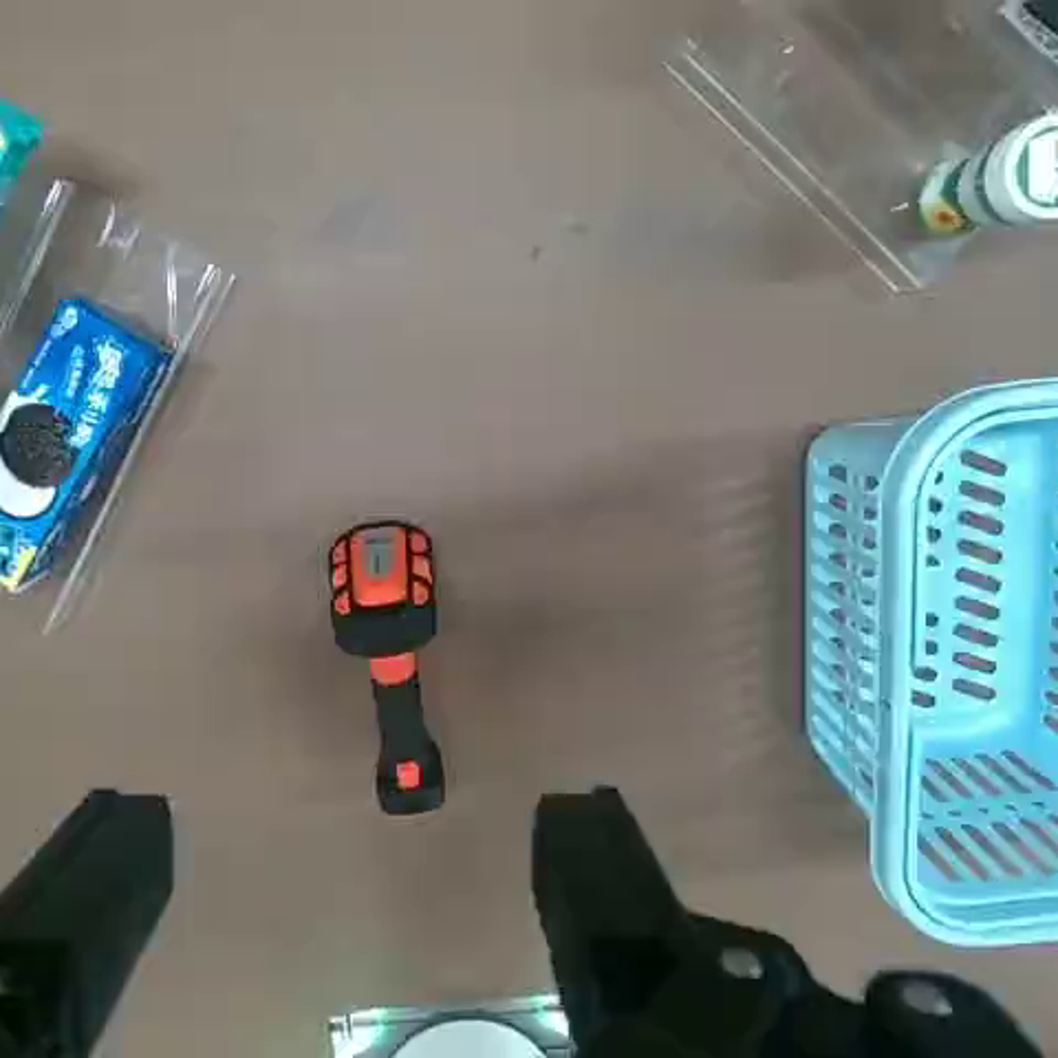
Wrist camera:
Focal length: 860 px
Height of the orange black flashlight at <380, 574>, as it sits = 7.8 centimeters
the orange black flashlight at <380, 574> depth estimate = 56.1 centimeters
